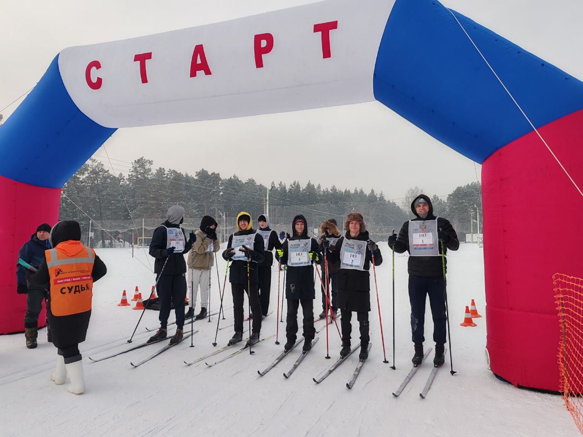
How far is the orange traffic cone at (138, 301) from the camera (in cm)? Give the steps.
Opposite edges: (140, 293), (133, 309)
Actual size: about 34.2 cm
Size in pixels = sqrt((140 - 133)^2 + (309 - 293)^2) = 17 px
Focal length: about 370 px
Depth = focal length * actual size / size in pixels = 370 * 34.2 / 17 = 744.4 cm
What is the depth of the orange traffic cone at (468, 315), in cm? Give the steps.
Opposite edges: (467, 305), (467, 326)
Actual size: about 32.3 cm
Size in pixels = 326 - 305 = 21 px
Depth = focal length * actual size / size in pixels = 370 * 32.3 / 21 = 569.1 cm
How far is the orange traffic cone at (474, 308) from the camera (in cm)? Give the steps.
Opposite edges: (471, 299), (479, 318)
Actual size: about 33.9 cm
Size in pixels = sqrt((479 - 471)^2 + (318 - 299)^2) = 21 px
Depth = focal length * actual size / size in pixels = 370 * 33.9 / 21 = 597.3 cm
